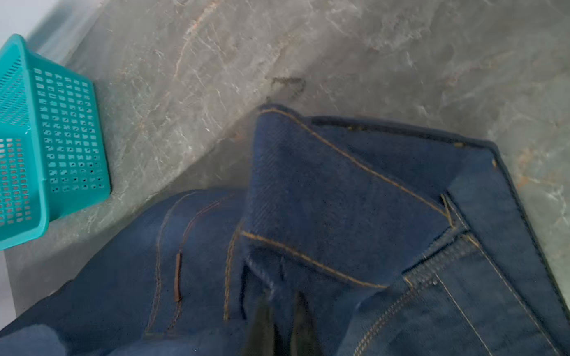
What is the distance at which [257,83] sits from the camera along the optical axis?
292 mm

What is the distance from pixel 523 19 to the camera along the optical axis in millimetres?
190

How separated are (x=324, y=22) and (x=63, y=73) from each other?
1.305ft

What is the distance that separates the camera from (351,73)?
0.247 meters

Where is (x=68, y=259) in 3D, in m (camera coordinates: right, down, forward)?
(-0.403, 0.140, 0.515)

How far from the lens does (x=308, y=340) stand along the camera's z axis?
7.3cm

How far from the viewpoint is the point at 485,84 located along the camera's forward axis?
0.204 meters

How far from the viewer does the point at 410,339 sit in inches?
8.93

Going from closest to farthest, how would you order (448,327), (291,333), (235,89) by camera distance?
(291,333) < (448,327) < (235,89)

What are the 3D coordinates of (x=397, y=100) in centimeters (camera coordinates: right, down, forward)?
(9.5, -6.2, 23.2)

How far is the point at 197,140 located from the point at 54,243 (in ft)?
1.397

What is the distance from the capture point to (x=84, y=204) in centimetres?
39.3

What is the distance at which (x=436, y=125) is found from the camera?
221mm

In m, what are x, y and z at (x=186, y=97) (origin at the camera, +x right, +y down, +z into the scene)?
(-0.126, -0.097, 0.342)

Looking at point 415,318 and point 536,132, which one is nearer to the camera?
point 536,132

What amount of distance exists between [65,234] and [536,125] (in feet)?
2.235

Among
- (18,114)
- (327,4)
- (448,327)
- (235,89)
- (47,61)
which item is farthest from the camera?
(18,114)

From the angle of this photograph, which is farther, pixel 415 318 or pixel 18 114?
pixel 18 114

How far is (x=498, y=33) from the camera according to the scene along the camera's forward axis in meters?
0.197

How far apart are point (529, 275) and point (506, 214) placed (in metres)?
0.040

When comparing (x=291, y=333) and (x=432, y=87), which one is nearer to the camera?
(x=291, y=333)

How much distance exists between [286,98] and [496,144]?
0.582 feet

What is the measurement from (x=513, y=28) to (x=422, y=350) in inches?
9.10
